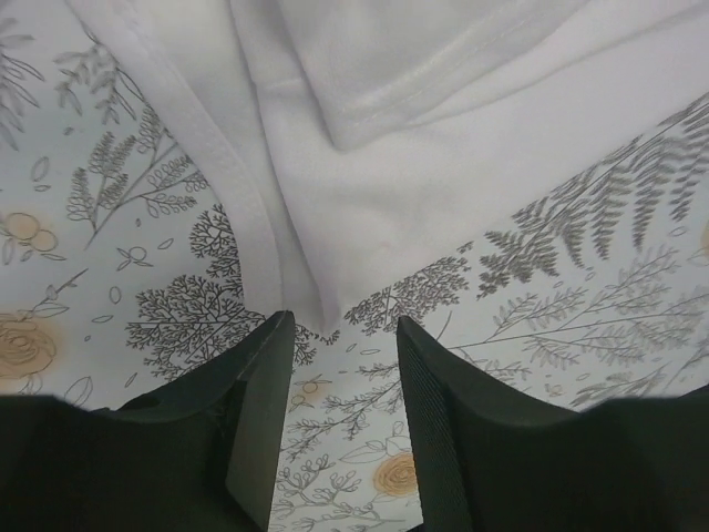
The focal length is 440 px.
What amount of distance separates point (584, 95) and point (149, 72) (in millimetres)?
154

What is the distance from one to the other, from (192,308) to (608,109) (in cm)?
18.1

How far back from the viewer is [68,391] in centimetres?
17.8

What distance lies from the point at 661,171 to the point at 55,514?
0.229 m

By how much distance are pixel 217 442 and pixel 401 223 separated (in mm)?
121

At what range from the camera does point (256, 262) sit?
0.166 metres

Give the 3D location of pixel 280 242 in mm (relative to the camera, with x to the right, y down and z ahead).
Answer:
(-25, -11, 167)

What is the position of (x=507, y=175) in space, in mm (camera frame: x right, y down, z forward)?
(65, -37, 172)

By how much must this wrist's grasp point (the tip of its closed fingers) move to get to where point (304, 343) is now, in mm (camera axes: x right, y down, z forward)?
(-17, 14, 42)

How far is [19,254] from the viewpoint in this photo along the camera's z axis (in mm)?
149

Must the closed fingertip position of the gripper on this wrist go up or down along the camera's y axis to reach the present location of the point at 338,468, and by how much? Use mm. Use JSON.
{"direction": "down", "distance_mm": 90}

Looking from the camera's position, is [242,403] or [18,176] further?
[18,176]

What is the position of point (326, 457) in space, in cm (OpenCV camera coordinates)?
(-1.0, 9.9, 23.0)

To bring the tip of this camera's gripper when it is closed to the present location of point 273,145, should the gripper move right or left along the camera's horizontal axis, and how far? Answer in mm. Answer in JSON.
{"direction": "left", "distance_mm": 23}

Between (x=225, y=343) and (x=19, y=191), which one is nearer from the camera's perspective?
(x=19, y=191)

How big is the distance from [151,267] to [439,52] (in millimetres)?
127

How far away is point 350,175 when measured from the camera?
158mm

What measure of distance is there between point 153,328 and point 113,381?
0.106ft

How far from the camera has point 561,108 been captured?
163mm

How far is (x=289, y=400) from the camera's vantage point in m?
0.206

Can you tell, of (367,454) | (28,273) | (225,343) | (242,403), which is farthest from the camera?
(367,454)

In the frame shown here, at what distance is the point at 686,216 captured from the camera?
20.1 cm

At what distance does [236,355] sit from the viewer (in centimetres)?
10.4

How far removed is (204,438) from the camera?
0.207 ft

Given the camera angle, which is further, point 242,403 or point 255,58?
point 255,58

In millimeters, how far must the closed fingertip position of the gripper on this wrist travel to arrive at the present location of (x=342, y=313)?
38

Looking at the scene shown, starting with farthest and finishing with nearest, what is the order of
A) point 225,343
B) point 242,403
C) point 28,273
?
point 225,343 → point 28,273 → point 242,403
